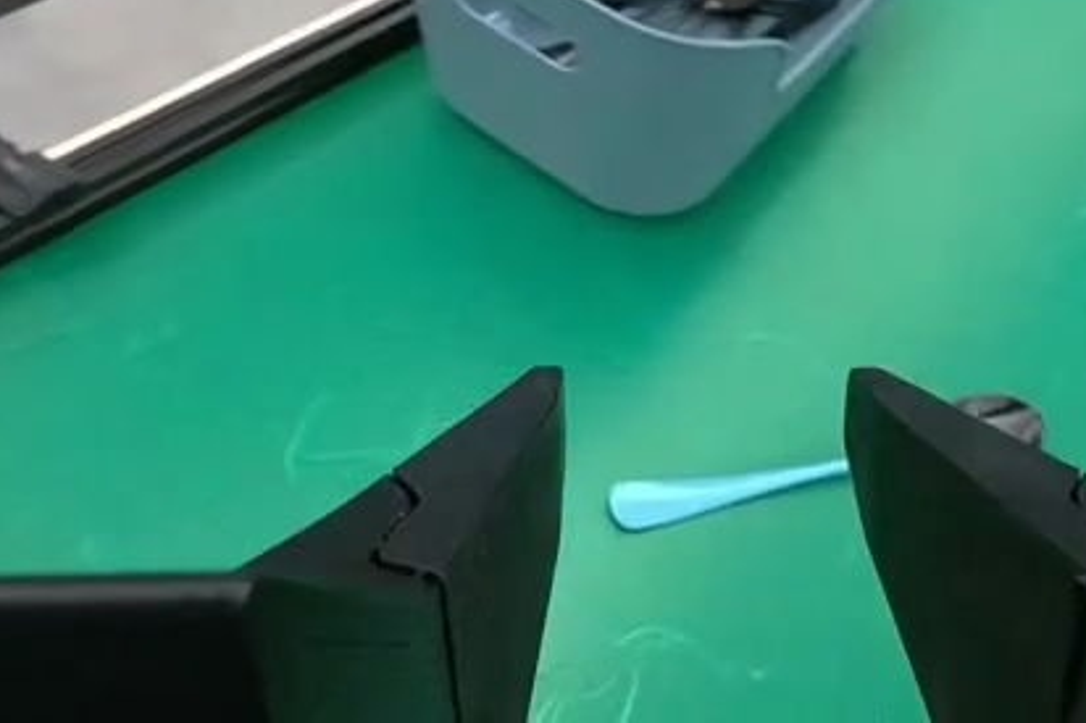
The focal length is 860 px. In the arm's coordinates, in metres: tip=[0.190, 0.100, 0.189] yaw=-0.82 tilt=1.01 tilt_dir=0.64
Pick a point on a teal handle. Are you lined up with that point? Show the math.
Teal handle: pixel (653, 503)
Spot straight below the gripper: (563, 698)
Offset right in the picture ≈ 0.028 m
Offset up in the picture ≈ 0.063 m
Picture right, in the arm's axes = (cos(yaw), sin(yaw)) = (cos(-0.82), sin(-0.82)) = (0.682, -0.731)
Picture up, in the arm's axes = (-sin(yaw), cos(yaw)) = (0.731, 0.682)
Move = offset right × picture right + offset up × picture up = 0.028 × (0.682, -0.731) + 0.063 × (0.731, 0.682) = (0.065, 0.022) m
New position = tip + move = (0.190, 0.100) + (0.065, 0.022) = (0.255, 0.122) m
Distance to move = √(0.065² + 0.022²) = 0.069 m
Lined up (within 0.02 m)? 0.069 ≥ 0.02, so no
